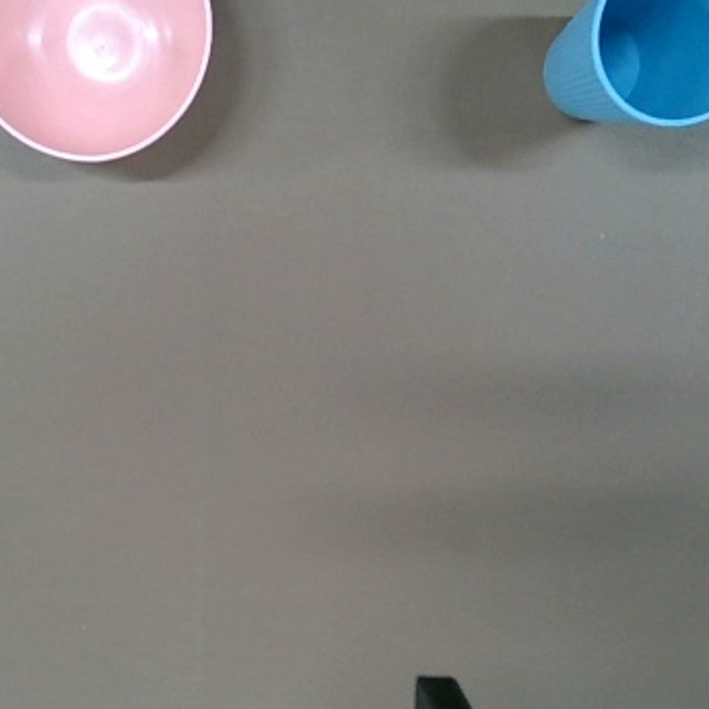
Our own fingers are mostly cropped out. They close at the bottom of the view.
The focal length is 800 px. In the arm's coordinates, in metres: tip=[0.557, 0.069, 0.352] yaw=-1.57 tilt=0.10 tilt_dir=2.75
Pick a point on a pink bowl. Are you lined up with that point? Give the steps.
Pink bowl: pixel (85, 31)
Where the gripper would land: (239, 379)
Error right in the picture ≈ -0.086 m
Error up in the picture ≈ 0.206 m
Picture right, in the arm's axes = (cos(yaw), sin(yaw)) = (cos(-1.57), sin(-1.57)) = (0.001, -1.000)
Picture up, in the arm's axes = (-sin(yaw), cos(yaw)) = (1.000, 0.001)
Move = error right * picture right + error up * picture up = -0.086 * (0.001, -1.000) + 0.206 * (1.000, 0.001) = (0.206, 0.086) m
Goal = tip + move = (0.557, 0.069) + (0.206, 0.086) = (0.763, 0.155) m
Length of the move = sqrt(0.206^2 + 0.086^2) = 0.223 m
Lined up (within 0.02 m)? 0.223 >= 0.02, so no
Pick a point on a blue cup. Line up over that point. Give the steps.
Blue cup: pixel (670, 36)
Where the gripper would land: (239, 379)
Error right in the picture ≈ 0.234 m
Error up in the picture ≈ 0.194 m
Picture right, in the arm's axes = (cos(yaw), sin(yaw)) = (cos(-1.57), sin(-1.57)) = (0.001, -1.000)
Picture up, in the arm's axes = (-sin(yaw), cos(yaw)) = (1.000, 0.001)
Move = error right * picture right + error up * picture up = 0.234 * (0.001, -1.000) + 0.194 * (1.000, 0.001) = (0.194, -0.234) m
Goal = tip + move = (0.557, 0.069) + (0.194, -0.234) = (0.751, -0.165) m
Length of the move = sqrt(0.194^2 + (-0.234)^2) = 0.304 m
Lined up already (within 0.02 m)? 0.304 >= 0.02, so no
